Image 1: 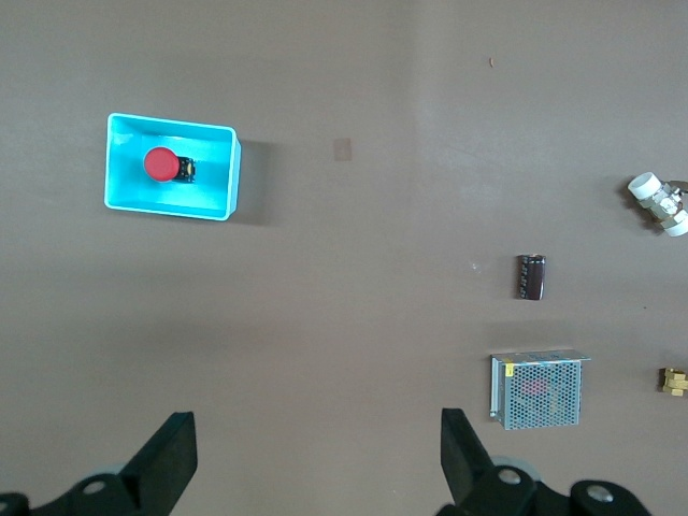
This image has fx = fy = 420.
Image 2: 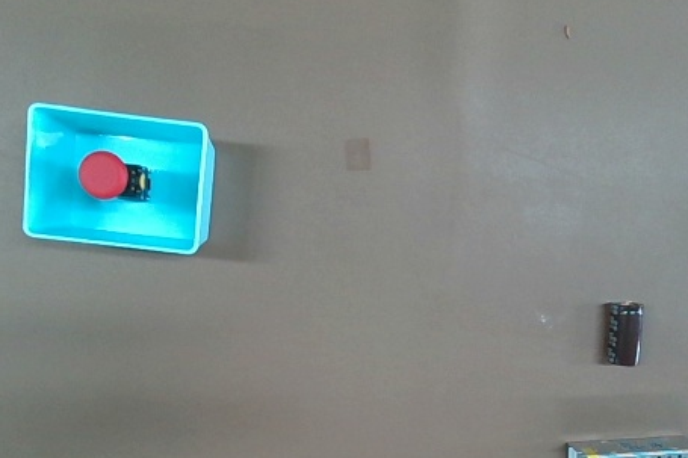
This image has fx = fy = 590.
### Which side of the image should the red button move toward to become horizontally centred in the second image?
right

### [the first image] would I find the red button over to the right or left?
left

